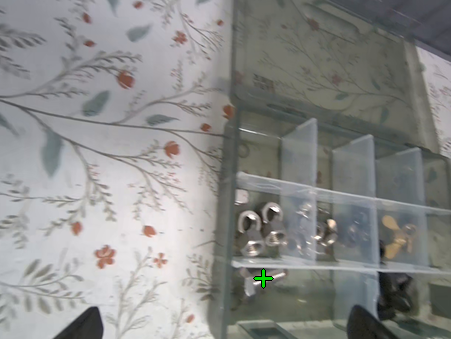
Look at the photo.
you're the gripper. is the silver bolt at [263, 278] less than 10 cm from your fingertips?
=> no
